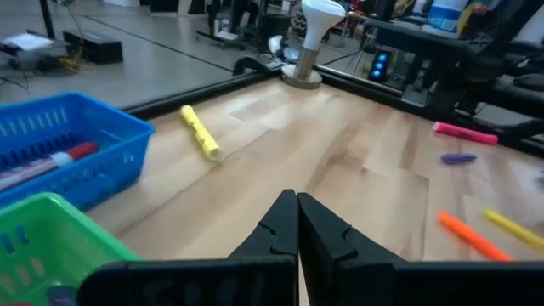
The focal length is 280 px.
(1) For my depth test, please say which of point (109, 69) and point (274, 207) is the farther object.
Solution: point (109, 69)
(2) For my depth test, please say which of point (254, 93) and point (382, 264) is the farther object.
Solution: point (254, 93)
(3) For my depth test, please say which of point (487, 257) and point (156, 87) is the farther object.
Solution: point (156, 87)
(4) Please tell me the depth of point (90, 224) as seen from the camera.
Solution: 15.1cm
(5) Length of the straight line joining point (487, 257) and point (274, 207)?
Solution: 29.0cm
